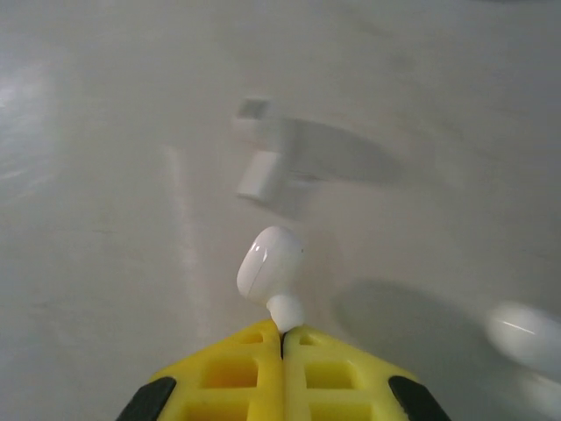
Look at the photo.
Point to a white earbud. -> (270,263)
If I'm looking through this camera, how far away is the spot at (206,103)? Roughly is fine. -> 12 cm
